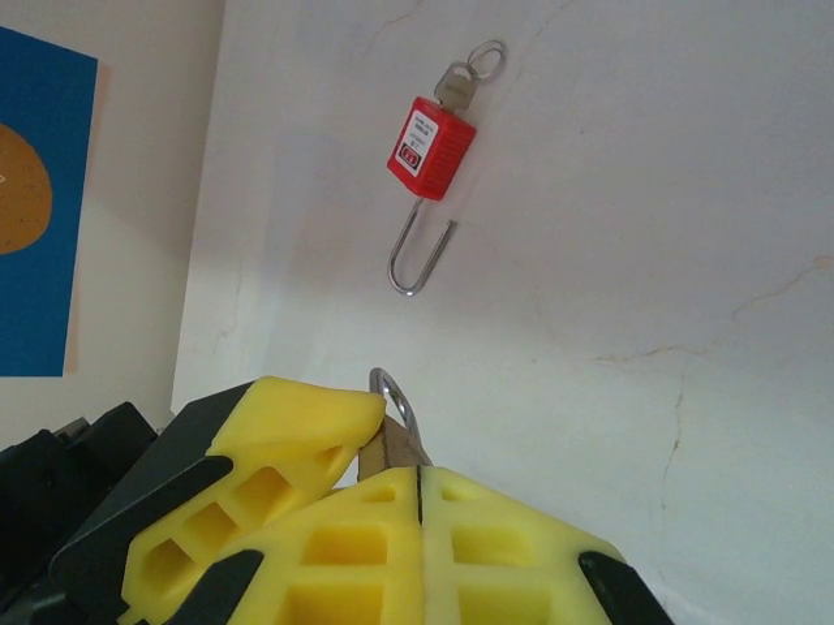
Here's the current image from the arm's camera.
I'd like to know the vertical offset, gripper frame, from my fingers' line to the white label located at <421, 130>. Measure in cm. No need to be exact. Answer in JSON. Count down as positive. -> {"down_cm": -3}
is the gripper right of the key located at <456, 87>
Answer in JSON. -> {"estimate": false}
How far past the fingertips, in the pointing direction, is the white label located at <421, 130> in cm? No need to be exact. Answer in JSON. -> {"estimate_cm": 23}
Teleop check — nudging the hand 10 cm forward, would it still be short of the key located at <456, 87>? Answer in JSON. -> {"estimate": true}
